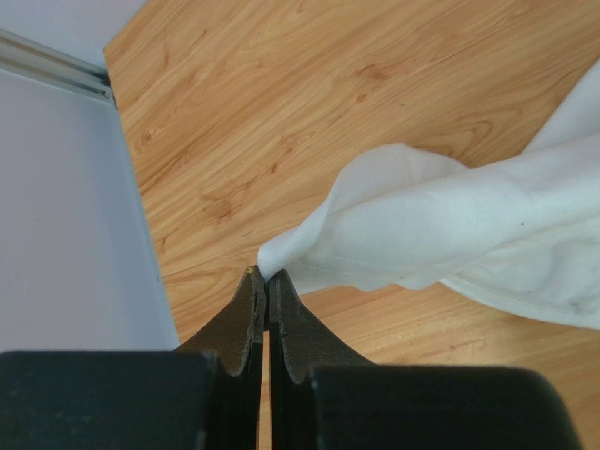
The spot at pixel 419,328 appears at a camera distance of 0.301 m.
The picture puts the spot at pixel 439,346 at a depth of 0.293 m.
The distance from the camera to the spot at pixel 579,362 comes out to 0.253 m.
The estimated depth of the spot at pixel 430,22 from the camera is 0.303 m.
